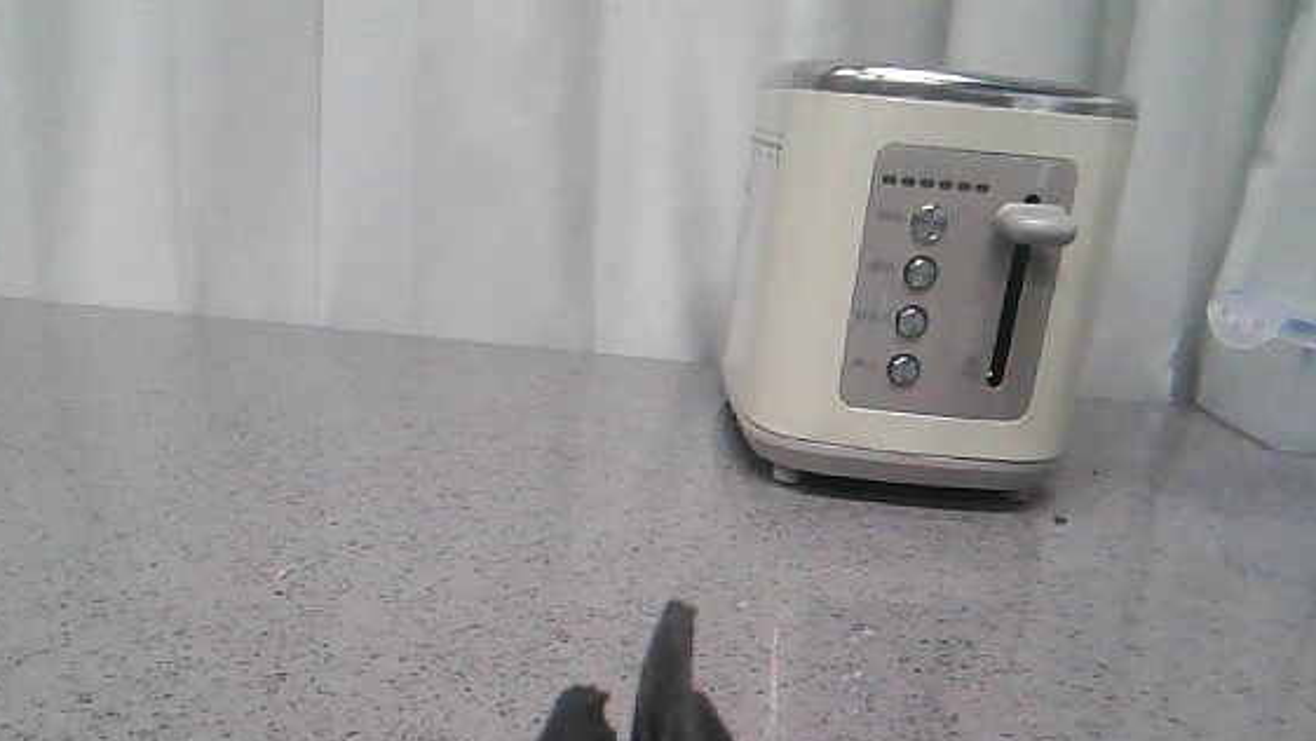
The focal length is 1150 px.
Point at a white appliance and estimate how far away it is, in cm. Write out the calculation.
Pixel: (927, 223)
Edges: (901, 482), (950, 74)
Apparent span = √((950 - 901)² + (482 - 74)²) = 411 px
Real span ≈ 16.7 cm
Depth = focal length · real span / apparent span = 1150 · 16.7 / 411 = 46.7 cm
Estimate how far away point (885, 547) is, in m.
0.467
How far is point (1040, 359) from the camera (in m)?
0.494
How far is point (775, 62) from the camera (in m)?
0.707
